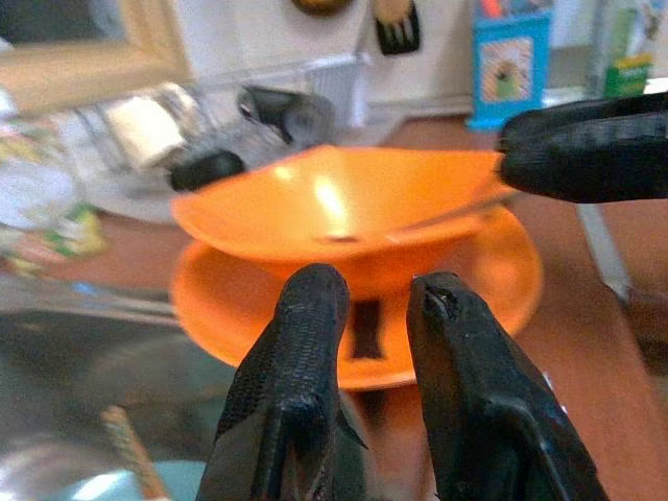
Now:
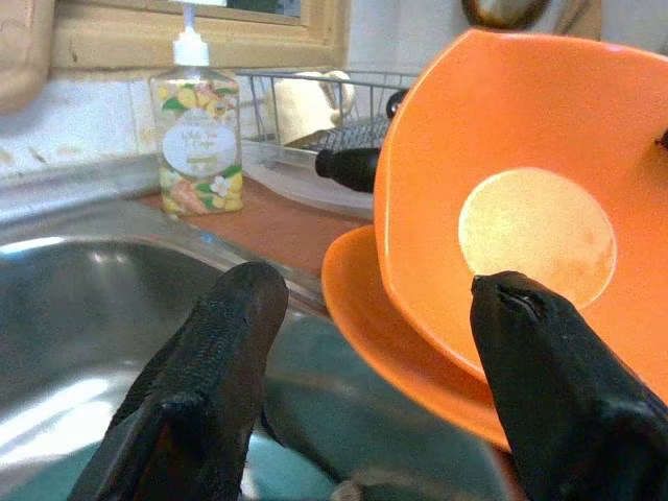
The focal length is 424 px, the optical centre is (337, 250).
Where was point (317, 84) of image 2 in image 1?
[151, 99]
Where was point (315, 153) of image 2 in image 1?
[170, 173]
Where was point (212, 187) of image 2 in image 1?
[62, 233]
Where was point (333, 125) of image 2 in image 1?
[182, 138]
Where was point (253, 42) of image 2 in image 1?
[77, 75]
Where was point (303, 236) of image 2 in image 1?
[170, 255]
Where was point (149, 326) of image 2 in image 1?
[30, 395]
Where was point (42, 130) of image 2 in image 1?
out of view
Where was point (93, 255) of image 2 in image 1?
out of view
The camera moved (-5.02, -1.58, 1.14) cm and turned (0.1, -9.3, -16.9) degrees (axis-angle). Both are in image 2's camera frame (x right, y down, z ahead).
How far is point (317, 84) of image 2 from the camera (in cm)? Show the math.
Match in image 1: (151, 99)
Lens distortion: small
Without the rotation = (151, 99) rotated by (-0.1, 9.3, 16.9) degrees = (276, 71)
Disparity in x = 276 - 317 = -41 px
Pixels from centre = 276 - 337 = -61 px
Depth = (focal length * move right - pixels from centre * move ahead) / disparity = (424 * (-5.02) - (-61) * 1.14) / (-41) = (-2128.48 - (-69.54)) / (-41) = -2058.94 / (-41) = 50.2 cm
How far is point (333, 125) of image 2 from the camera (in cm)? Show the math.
Match in image 1: (182, 138)
Lens distortion: small
Without the rotation = (182, 138) rotated by (-0.1, 9.3, 16.9) degrees = (292, 114)
Disparity in x = 292 - 333 = -41 px
Pixels from centre = 292 - 337 = -45 px
Depth = (focal length * move right - pixels from centre * move ahead) / disparity = (424 * (-5.02) - (-45) * 1.14) / (-41) = (-2128.48 - (-51.3)) / (-41) = -2077.18 / (-41) = 50.7 cm
